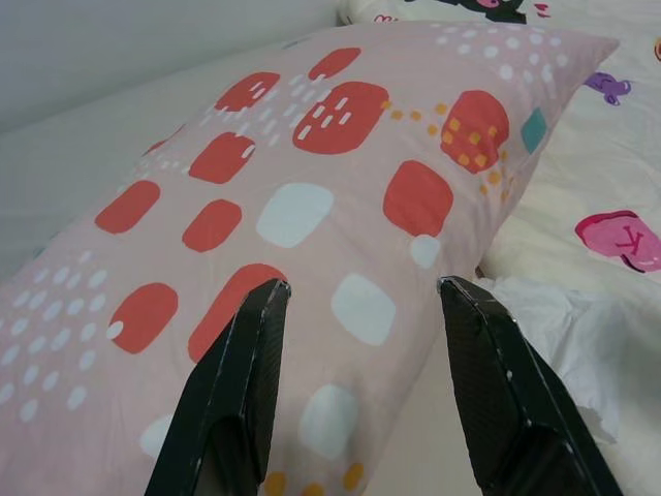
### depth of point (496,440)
That's 76 mm.

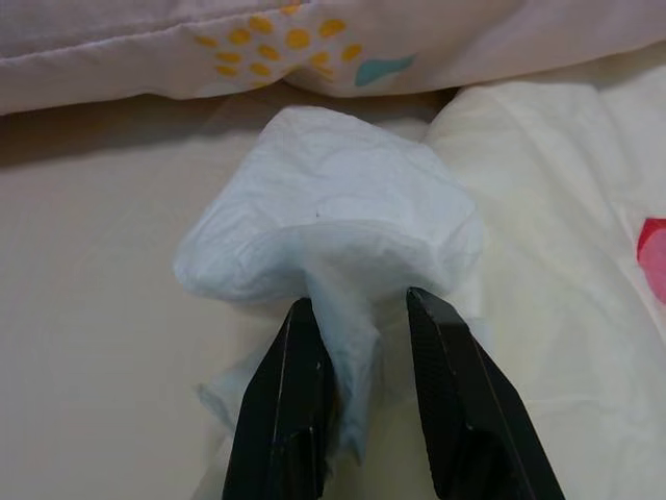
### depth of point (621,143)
That's 170 mm.

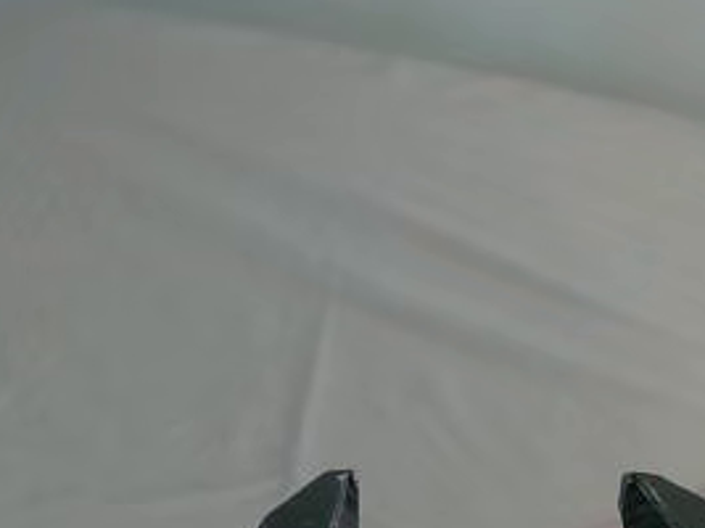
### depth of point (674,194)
That's 773 mm.

